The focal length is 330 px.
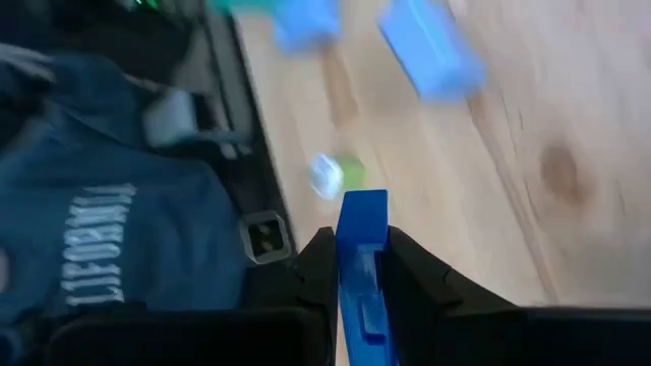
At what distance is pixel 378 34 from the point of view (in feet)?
0.815

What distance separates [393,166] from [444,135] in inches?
1.84

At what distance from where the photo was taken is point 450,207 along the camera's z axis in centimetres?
22.2

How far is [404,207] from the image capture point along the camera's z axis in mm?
248

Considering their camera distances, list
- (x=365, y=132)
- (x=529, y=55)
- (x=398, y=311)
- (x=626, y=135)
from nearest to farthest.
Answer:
(x=398, y=311), (x=626, y=135), (x=529, y=55), (x=365, y=132)

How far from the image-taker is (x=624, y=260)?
16.0 centimetres

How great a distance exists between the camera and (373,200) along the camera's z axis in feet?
0.376

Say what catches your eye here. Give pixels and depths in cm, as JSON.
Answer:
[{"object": "blue block", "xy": [363, 266], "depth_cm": 9.5}]

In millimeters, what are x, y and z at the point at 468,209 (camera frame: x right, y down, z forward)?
(89, 17, 213)

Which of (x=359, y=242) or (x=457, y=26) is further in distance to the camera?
(x=457, y=26)

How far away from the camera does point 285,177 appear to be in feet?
1.156

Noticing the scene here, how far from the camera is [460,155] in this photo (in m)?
0.213

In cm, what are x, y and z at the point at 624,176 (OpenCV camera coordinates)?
(14.1, -0.3, 15.7)

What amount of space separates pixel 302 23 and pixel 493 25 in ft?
0.483

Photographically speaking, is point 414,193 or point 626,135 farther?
point 414,193

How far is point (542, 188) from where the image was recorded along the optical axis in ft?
0.596

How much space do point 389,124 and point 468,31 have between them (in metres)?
0.080

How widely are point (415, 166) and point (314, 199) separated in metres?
0.117
